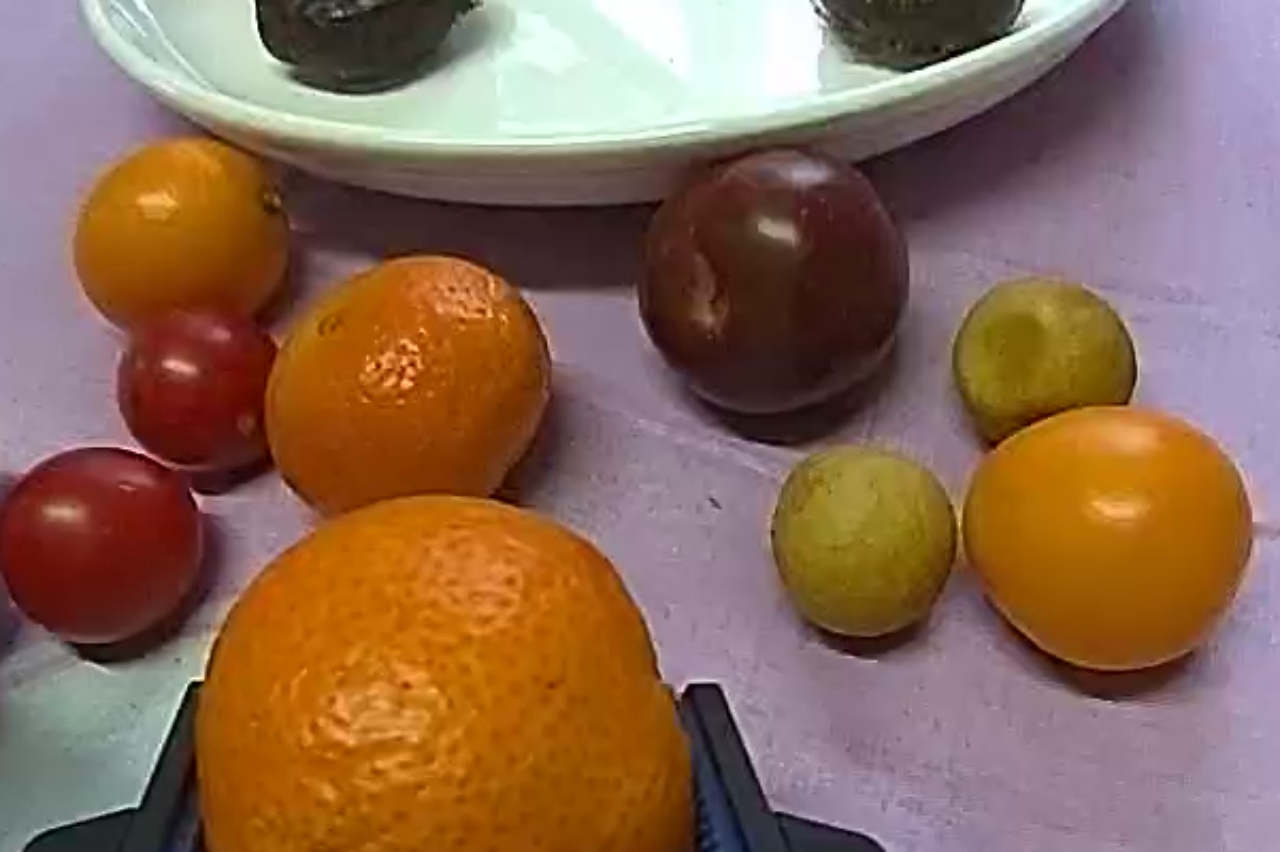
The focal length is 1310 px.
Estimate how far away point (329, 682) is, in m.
0.10
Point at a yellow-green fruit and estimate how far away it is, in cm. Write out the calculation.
Position in the image: (859, 529)
Endpoints: (851, 635), (874, 449)
Apparent span = √((874 - 851)² + (635 - 449)²) = 187 px
Real span ≈ 2.5 cm
Depth = focal length · real span / apparent span = 1310 · 2.5 / 187 = 17.5 cm
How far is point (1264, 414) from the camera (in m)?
0.18
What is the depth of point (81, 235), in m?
0.23
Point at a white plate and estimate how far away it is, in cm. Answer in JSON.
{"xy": [646, 28], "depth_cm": 27.6}
